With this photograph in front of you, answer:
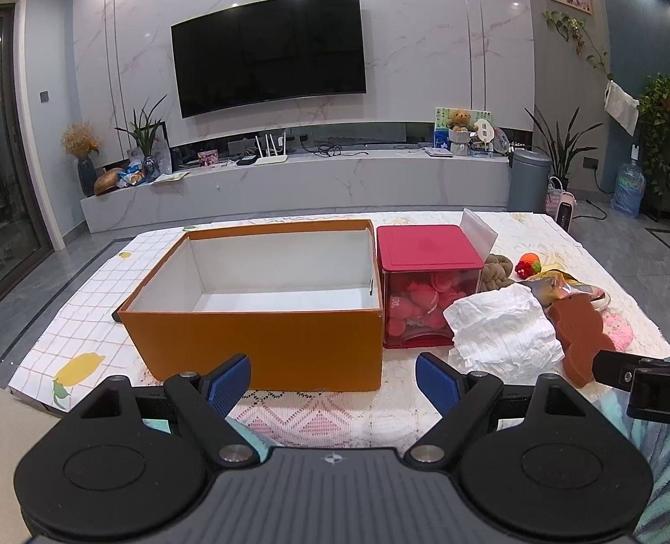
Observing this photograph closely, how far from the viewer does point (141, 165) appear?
1990 millimetres

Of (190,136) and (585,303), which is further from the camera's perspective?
(190,136)

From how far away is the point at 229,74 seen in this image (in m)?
1.66

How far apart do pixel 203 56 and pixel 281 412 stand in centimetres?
207.4

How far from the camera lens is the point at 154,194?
1946 millimetres

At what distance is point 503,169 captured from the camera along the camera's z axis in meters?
1.76

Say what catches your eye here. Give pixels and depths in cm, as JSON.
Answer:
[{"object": "low cloth-covered desk", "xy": [91, 294], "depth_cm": 58.9}]

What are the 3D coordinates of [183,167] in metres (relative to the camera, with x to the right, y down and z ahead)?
(-1.074, -0.748, 2.083)

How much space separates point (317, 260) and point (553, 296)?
35.4cm

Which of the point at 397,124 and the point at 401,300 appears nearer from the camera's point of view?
the point at 401,300

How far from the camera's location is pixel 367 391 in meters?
0.38

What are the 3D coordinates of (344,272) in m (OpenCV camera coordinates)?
(0.016, 0.001, 0.524)

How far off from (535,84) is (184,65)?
2.27 meters

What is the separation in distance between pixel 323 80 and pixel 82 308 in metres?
1.72

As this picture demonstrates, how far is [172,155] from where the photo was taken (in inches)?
80.27

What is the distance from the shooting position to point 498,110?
178.1cm

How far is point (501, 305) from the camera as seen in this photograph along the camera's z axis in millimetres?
335

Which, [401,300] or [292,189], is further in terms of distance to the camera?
[292,189]
